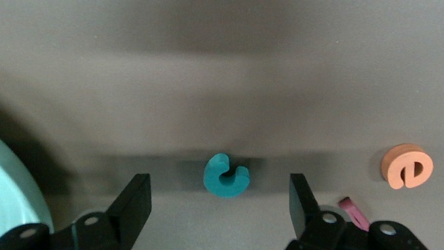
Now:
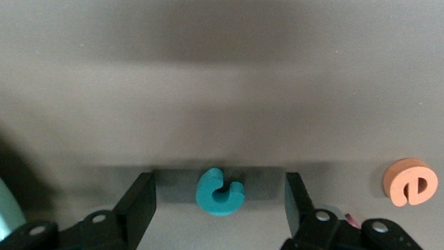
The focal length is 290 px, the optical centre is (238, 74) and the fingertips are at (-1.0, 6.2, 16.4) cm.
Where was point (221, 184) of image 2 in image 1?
[227, 169]
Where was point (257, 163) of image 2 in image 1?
[262, 148]
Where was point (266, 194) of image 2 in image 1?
[270, 178]
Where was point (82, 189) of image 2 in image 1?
[96, 173]
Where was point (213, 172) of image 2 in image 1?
[220, 157]
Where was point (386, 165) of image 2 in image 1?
[384, 150]
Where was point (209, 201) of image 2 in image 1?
[216, 185]
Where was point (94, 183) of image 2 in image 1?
[107, 169]
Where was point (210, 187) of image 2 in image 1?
[217, 171]
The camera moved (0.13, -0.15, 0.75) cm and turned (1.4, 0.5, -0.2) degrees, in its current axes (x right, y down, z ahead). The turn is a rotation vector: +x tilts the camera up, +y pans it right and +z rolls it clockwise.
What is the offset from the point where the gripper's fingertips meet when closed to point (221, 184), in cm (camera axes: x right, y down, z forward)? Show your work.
In image 1: (227, 169)
Lens distortion: small
With the camera's turn undone = (227, 169) rotated by (-1.4, -0.5, 0.2) degrees = (224, 177)
Shift in y = 177 - 184 = -7 px, too small to triangulate
Estimated depth ≈ 14.7 cm
Right of the camera = (x - centre x) * depth / focal length = (221 - 238) * 14.7 / 290 = -0.9 cm
Down from the camera = (y - centre y) * depth / focal length = (184 - 74) * 14.7 / 290 = 5.6 cm
From the fingertips = (right, down, depth) - fingertips = (-0.9, 5.6, 14.7) - (-1.0, 6.2, 16.4) = (0.1, -0.6, -1.7) cm
Between the fingers? yes
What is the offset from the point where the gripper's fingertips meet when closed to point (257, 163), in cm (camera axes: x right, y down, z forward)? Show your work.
In image 1: (262, 148)
Lens distortion: small
With the camera's turn undone = (262, 148) rotated by (-1.4, -0.5, 0.2) degrees = (259, 156)
Shift in y = 156 - 163 = -7 px, too small to triangulate
Estimated depth ≈ 15.1 cm
Right of the camera = (x - centre x) * depth / focal length = (257 - 238) * 15.1 / 290 = 1.0 cm
Down from the camera = (y - centre y) * depth / focal length = (163 - 74) * 15.1 / 290 = 4.6 cm
From the fingertips = (right, down, depth) - fingertips = (1.0, 4.6, 15.1) - (-1.0, 6.2, 16.4) = (2.0, -1.6, -1.3) cm
Between the fingers? maybe
